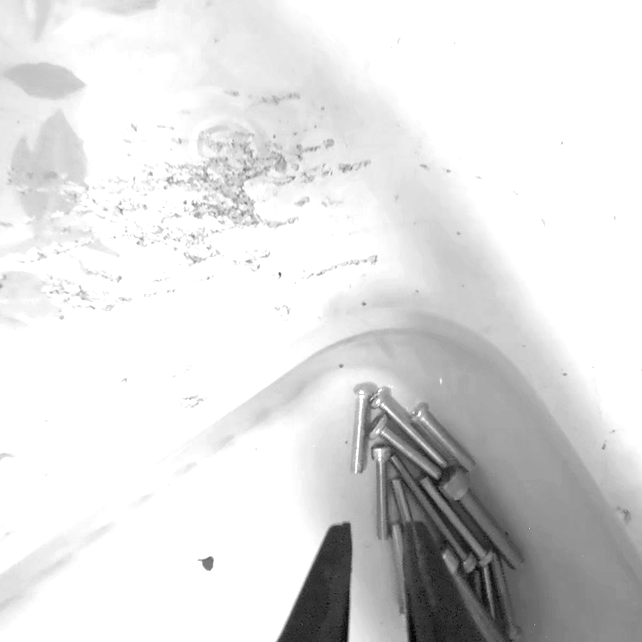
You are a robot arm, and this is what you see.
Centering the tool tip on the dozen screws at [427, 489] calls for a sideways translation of 25 mm right.
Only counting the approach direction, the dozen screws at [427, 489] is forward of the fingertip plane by 50 mm.
